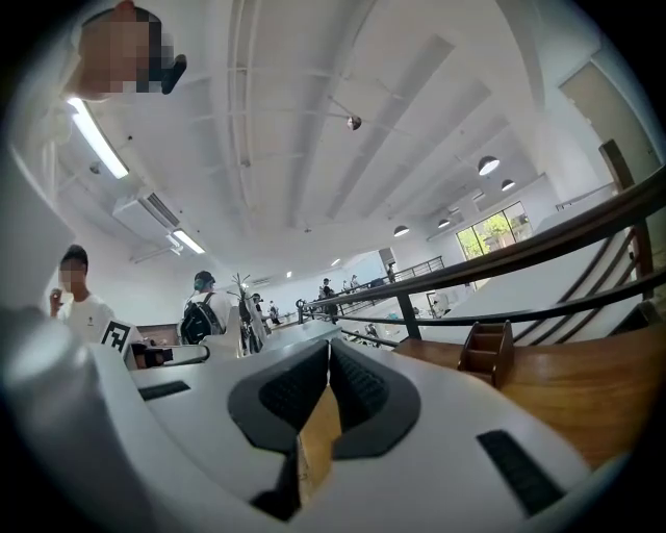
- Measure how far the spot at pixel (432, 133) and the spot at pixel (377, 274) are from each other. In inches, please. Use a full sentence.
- The actual distance between the spot at pixel (432, 133) and the spot at pixel (377, 274) is close to 218.9 in.
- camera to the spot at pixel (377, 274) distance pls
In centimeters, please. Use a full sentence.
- From where the picture was taken, the spot at pixel (377, 274) is about 698.9 cm away.
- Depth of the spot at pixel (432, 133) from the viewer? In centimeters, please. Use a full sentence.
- In camera coordinates, the spot at pixel (432, 133) has a depth of 271.0 cm.
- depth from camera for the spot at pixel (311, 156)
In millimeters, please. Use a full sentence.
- The spot at pixel (311, 156) has a depth from the camera of 2779 mm.
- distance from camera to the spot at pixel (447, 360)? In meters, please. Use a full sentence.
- The estimated depth of the spot at pixel (447, 360) from the camera is 0.438 m.
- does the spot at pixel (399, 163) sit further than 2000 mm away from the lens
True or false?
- true
